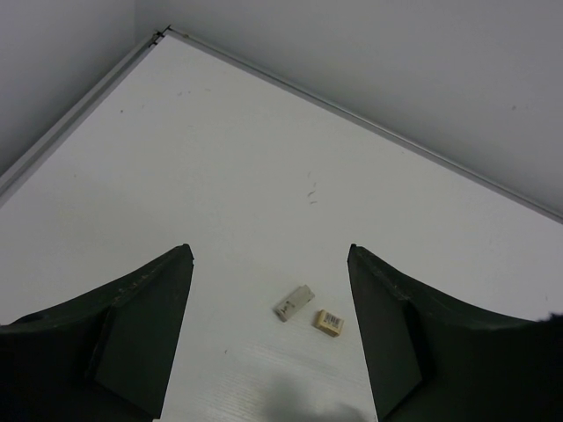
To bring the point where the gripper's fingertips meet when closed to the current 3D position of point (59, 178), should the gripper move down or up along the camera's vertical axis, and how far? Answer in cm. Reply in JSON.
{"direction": "up", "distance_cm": 6.0}

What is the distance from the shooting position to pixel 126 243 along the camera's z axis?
420mm

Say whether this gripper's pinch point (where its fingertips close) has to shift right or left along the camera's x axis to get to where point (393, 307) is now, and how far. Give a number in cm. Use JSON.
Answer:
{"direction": "right", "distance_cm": 3.6}

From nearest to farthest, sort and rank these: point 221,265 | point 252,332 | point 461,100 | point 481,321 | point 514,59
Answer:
point 481,321 → point 252,332 → point 221,265 → point 514,59 → point 461,100

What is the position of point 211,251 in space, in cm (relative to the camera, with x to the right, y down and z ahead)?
(-9.5, 5.2, 44.9)

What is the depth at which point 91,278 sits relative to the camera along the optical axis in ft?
1.27

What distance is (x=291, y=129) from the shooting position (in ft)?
2.02

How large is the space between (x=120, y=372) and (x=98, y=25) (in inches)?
27.67

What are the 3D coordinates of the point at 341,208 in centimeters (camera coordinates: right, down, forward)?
(9.2, -0.5, 55.9)

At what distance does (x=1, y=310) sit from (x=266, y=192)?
0.34 metres

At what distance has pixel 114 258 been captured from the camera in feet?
1.33

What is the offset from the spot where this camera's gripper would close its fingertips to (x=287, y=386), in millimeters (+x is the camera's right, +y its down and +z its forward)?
(10, 183, 247)

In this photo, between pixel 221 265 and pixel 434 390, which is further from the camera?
pixel 221 265

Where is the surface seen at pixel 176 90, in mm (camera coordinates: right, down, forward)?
(-183, -205, 579)

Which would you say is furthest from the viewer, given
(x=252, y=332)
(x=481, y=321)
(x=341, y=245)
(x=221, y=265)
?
(x=341, y=245)

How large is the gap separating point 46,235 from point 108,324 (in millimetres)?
393

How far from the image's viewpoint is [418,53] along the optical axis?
625mm

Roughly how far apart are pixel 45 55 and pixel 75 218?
0.28m

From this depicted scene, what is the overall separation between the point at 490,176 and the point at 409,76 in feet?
1.05

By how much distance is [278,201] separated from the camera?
1.723 ft

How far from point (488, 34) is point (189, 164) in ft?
1.77

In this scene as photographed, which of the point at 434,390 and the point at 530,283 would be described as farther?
the point at 530,283

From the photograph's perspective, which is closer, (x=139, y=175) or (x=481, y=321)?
(x=481, y=321)

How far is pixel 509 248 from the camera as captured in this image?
64.2 centimetres

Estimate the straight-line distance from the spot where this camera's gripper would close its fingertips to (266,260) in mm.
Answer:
323

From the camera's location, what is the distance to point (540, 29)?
1.807 feet

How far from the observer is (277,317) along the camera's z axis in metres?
0.43
